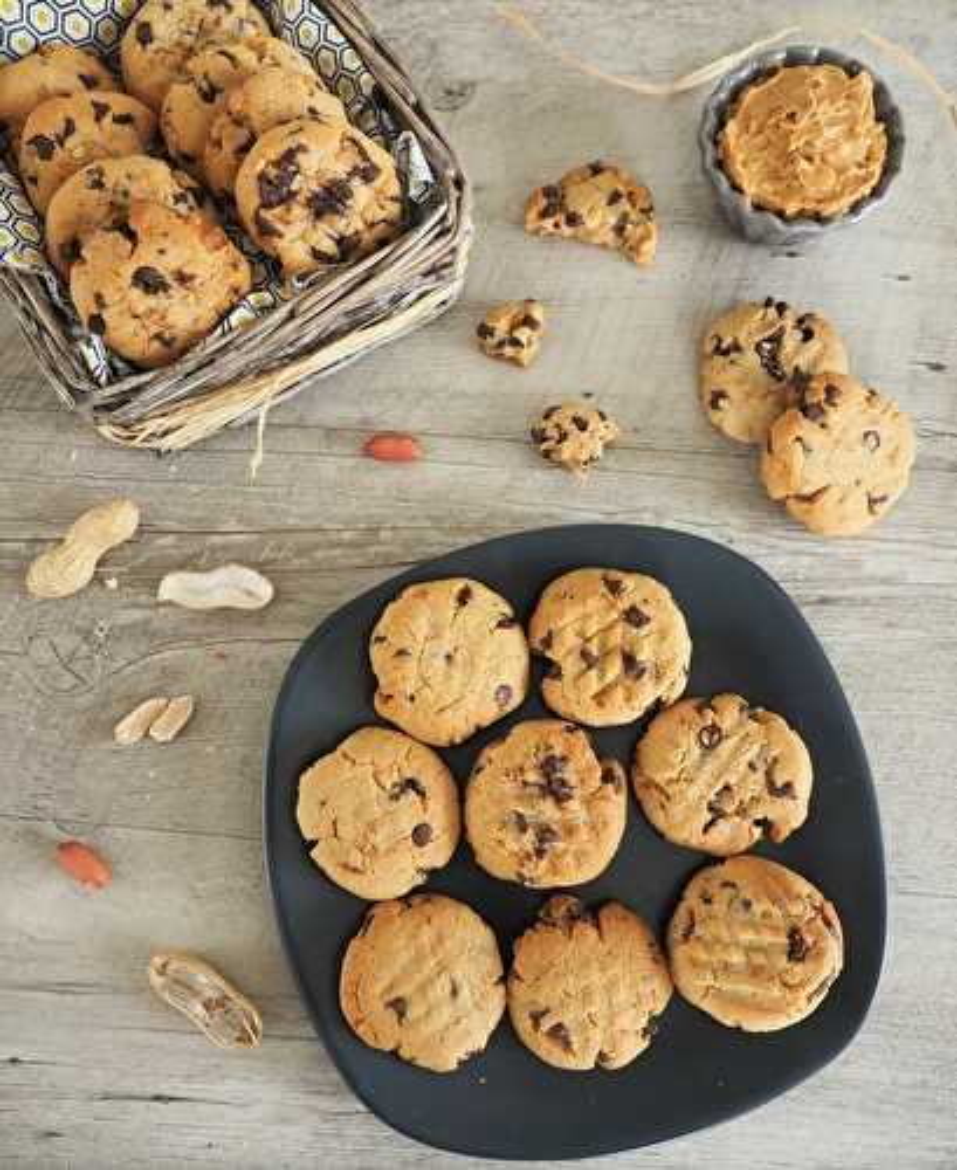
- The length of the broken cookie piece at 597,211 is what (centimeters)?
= 4.6
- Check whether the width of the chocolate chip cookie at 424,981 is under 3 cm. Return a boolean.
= False
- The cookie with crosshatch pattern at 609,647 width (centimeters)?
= 5.6
